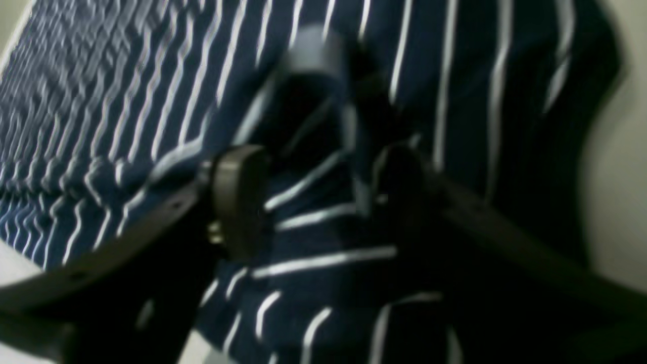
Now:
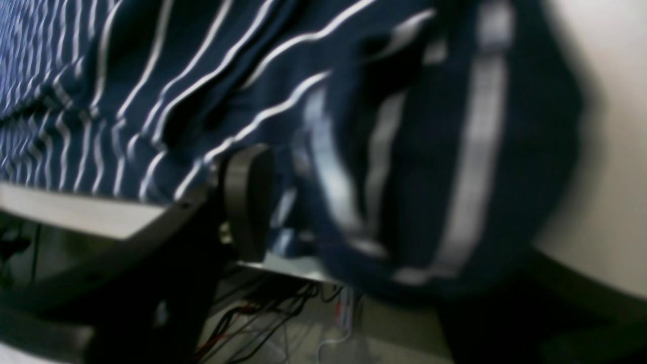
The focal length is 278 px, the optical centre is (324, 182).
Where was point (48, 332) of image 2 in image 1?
on the gripper
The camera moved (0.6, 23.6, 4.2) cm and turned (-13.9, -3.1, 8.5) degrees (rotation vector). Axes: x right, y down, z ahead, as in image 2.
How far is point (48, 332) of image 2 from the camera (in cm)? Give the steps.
Match in image 1: it moves with the camera, so can't triangulate
Estimated depth: about 4.1 cm
